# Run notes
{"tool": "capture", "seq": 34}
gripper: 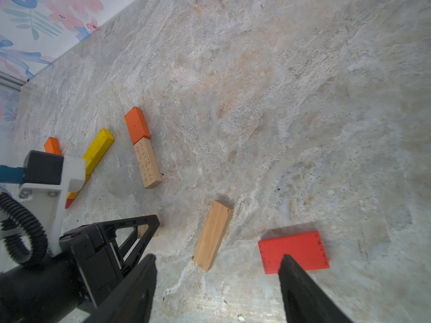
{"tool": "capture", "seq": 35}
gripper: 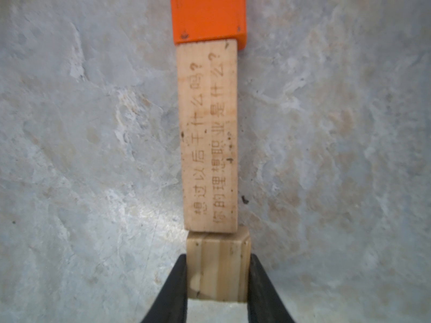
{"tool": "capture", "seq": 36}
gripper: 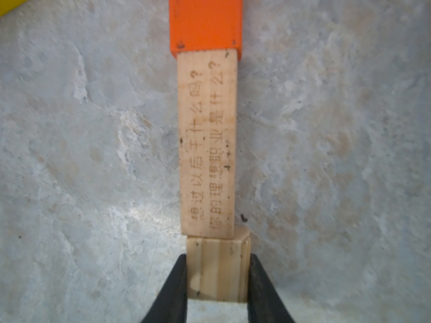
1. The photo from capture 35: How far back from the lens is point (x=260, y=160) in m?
0.090 m
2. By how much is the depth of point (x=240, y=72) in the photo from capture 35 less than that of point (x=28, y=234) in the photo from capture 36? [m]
0.033 m
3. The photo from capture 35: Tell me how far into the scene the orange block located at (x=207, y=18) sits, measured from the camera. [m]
0.071 m
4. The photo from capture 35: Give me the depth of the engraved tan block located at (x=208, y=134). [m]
0.078 m
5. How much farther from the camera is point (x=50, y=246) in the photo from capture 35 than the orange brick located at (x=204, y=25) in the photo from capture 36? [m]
0.043 m
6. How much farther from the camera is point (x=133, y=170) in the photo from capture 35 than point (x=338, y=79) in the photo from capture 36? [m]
0.020 m
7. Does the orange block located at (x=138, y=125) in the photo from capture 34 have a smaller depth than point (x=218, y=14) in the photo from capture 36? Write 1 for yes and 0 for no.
0
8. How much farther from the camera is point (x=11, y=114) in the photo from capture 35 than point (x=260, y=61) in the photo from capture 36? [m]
0.022 m
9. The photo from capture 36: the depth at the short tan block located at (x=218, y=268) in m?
0.084 m
